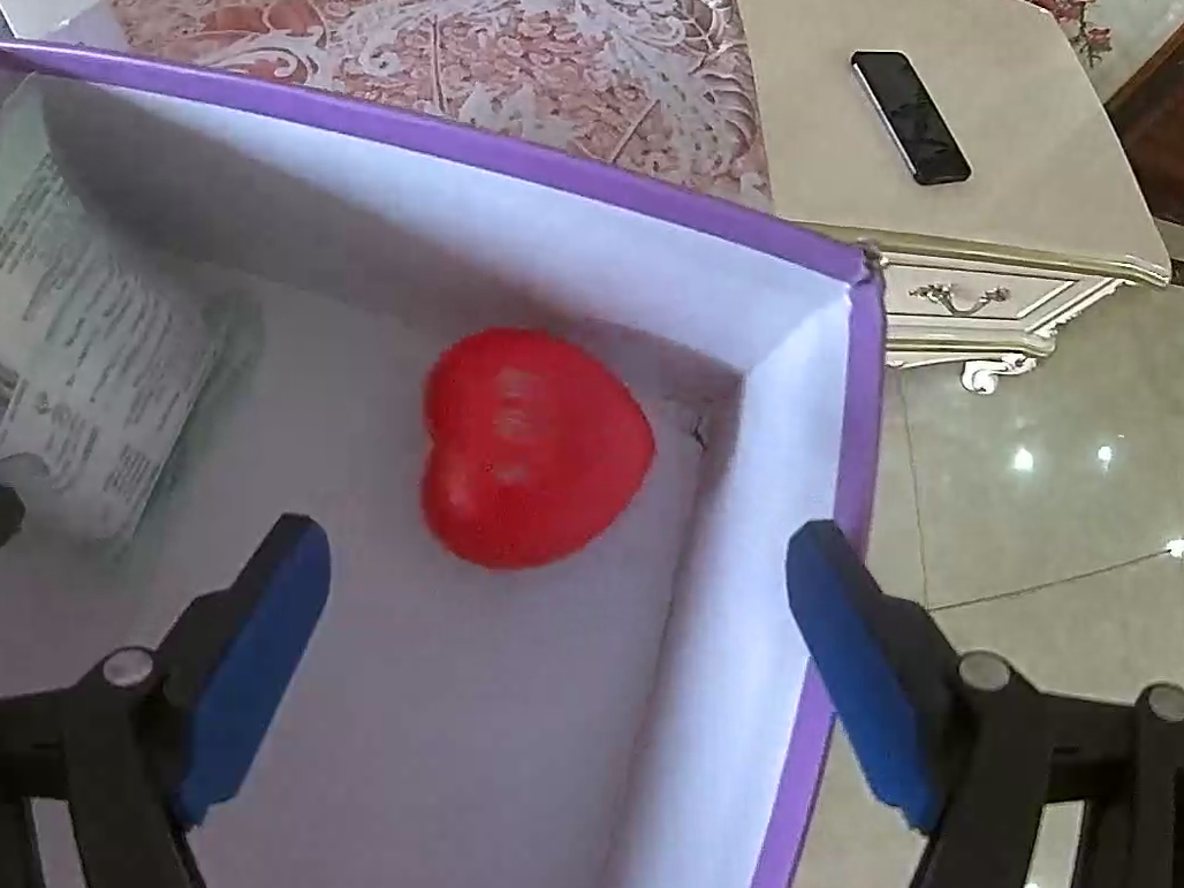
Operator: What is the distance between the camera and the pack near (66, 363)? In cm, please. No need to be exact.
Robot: ~15 cm
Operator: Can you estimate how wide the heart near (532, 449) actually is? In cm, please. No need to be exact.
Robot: ~6 cm
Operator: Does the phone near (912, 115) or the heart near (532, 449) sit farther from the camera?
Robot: The phone
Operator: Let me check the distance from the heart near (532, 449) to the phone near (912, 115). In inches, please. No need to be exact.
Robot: ~25 in
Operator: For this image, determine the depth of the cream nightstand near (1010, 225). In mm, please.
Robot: ~604 mm
